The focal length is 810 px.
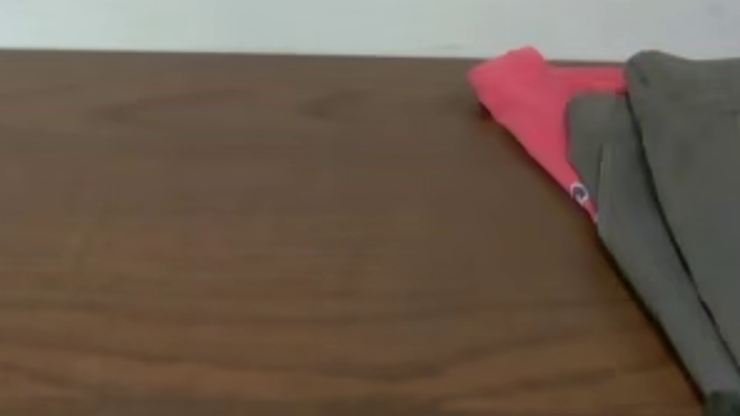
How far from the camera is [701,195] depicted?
1.382 feet

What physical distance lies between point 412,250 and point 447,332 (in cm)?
6.0

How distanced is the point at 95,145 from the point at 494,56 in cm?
30.3

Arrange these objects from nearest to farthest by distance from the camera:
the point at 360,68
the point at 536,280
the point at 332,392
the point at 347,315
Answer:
the point at 332,392 < the point at 347,315 < the point at 536,280 < the point at 360,68

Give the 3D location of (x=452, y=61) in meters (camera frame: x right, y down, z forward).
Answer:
(0.060, -0.111, 0.612)

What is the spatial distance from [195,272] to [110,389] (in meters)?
0.081

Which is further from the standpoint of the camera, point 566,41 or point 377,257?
point 566,41

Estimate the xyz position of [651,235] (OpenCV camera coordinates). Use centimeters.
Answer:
(13.8, 1.3, 41.8)

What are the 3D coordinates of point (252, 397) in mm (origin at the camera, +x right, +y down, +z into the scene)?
(-48, 76, 326)

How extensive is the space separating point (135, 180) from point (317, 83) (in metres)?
0.168

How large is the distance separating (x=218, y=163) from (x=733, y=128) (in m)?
0.286

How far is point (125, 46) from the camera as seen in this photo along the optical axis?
1.915 feet

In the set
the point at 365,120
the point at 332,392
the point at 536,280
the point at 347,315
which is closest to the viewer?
the point at 332,392

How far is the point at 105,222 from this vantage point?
414 millimetres

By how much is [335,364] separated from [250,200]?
129 mm

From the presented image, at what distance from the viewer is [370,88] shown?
1.850ft

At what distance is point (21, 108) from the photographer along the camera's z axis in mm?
507

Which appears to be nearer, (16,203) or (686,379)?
(686,379)

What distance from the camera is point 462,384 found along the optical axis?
13.45 inches

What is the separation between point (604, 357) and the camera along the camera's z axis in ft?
1.185

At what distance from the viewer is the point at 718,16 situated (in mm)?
607

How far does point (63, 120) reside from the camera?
49.8 cm

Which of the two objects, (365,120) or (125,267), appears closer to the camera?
(125,267)
